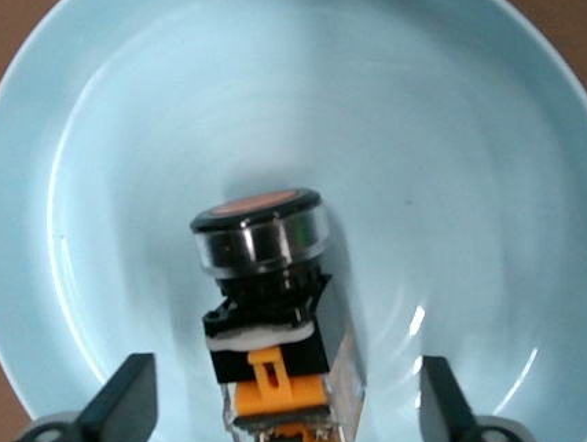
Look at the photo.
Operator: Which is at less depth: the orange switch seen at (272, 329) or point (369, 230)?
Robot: the orange switch seen at (272, 329)
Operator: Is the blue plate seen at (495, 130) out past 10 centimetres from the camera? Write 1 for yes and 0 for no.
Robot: 1
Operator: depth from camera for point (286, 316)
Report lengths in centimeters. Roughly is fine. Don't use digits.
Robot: thirteen centimetres
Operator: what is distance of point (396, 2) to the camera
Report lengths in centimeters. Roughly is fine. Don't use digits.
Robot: thirteen centimetres
